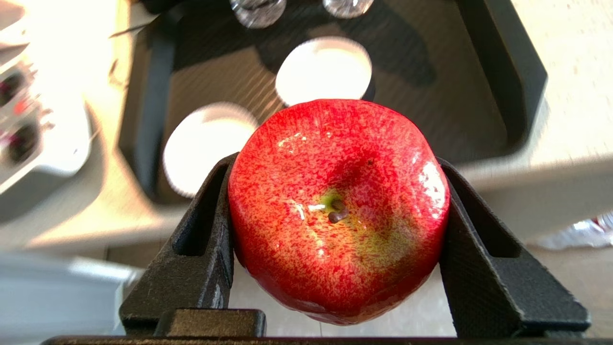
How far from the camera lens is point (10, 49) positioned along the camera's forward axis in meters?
0.502

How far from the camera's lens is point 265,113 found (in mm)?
397

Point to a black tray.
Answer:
(479,96)

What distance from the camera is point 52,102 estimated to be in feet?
1.237

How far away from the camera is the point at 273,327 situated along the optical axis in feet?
3.402

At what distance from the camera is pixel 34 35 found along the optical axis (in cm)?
53.0

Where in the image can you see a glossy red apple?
(335,206)
